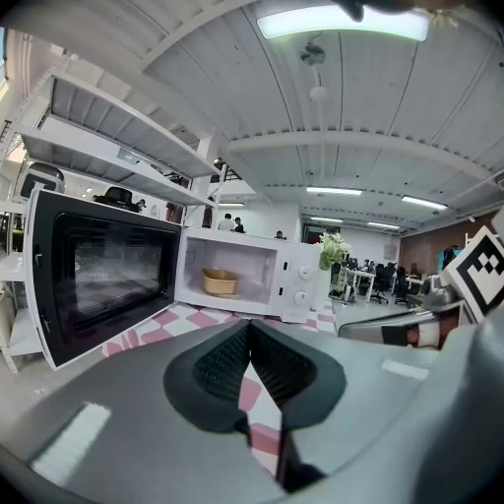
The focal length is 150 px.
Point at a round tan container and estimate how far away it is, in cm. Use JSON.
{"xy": [220, 283], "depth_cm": 45.2}
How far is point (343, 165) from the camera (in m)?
2.51
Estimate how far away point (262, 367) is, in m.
0.09
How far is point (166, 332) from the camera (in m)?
0.29
